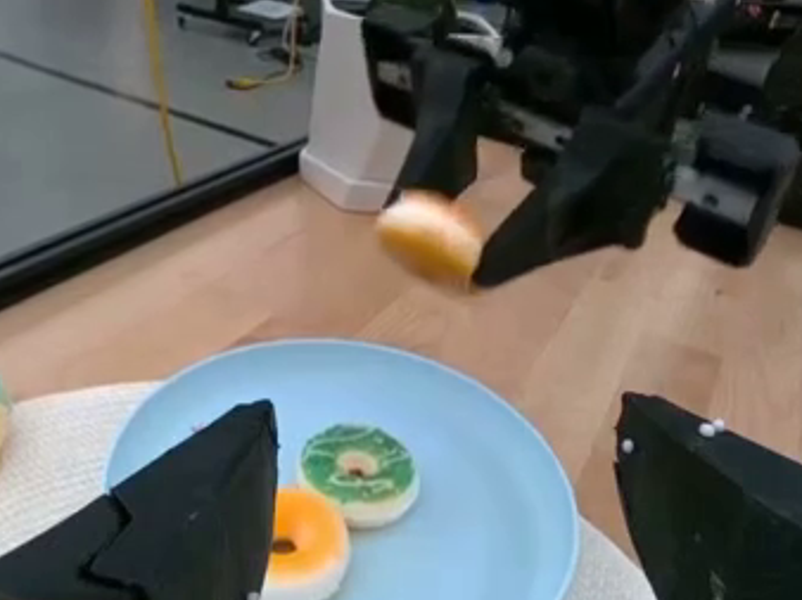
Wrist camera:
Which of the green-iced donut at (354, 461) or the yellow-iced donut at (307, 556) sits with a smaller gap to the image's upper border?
the green-iced donut
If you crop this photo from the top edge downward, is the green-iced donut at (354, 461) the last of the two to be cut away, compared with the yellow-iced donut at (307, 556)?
no
